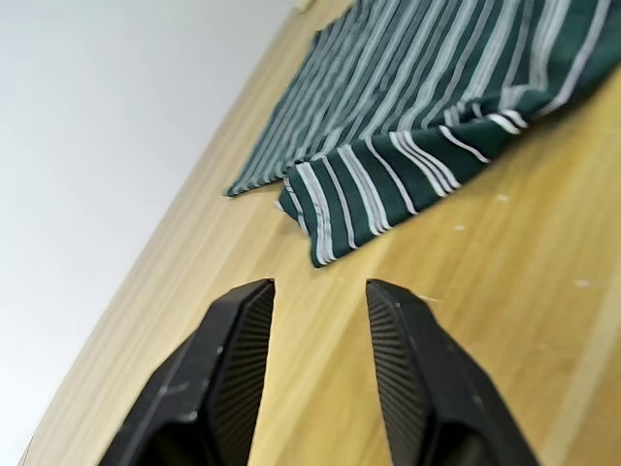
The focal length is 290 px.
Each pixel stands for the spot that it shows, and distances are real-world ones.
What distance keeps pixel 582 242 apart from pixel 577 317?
0.031 metres

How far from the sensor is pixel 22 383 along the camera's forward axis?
1.742 ft

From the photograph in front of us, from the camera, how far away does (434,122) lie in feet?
0.577

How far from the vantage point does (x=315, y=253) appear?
215 millimetres

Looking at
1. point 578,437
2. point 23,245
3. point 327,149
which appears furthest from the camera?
point 23,245

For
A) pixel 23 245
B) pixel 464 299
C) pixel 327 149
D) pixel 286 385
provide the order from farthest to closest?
pixel 23 245, pixel 327 149, pixel 286 385, pixel 464 299

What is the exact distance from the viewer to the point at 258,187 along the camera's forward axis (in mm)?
368

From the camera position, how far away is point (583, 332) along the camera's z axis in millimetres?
102

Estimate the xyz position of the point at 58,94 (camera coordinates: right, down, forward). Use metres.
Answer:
(-0.454, -0.279, 0.513)

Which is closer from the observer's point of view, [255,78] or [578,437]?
[578,437]

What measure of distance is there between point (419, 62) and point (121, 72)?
0.590 m

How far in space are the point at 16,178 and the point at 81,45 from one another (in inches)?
10.34

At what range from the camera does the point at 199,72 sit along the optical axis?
637 millimetres

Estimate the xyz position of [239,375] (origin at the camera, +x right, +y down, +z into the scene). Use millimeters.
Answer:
(-17, 27, 65)

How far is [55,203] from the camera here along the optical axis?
533mm

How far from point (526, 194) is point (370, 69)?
0.762 feet

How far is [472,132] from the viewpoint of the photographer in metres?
0.153

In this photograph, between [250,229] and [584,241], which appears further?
[250,229]

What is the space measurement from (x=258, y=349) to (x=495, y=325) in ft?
0.321

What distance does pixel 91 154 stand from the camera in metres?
0.554

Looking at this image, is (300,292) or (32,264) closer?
(300,292)

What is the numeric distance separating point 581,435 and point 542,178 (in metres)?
0.104

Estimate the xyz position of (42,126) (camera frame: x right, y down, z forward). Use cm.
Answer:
(-47.6, -21.9, 50.6)
